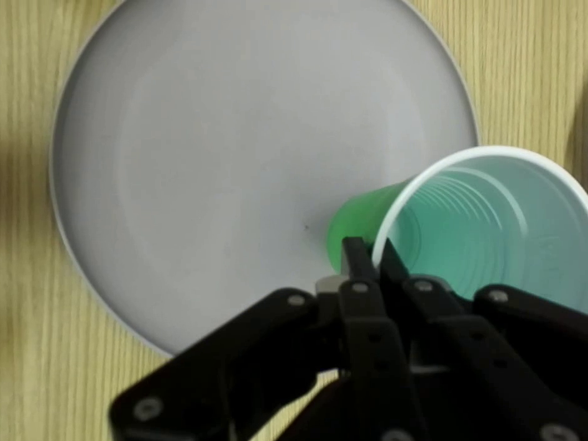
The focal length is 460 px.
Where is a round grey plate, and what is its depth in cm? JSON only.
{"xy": [253, 107], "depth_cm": 29.1}
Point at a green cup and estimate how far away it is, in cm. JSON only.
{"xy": [488, 221], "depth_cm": 20.6}
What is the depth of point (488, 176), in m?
0.18
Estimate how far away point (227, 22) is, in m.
0.29
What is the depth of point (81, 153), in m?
0.28
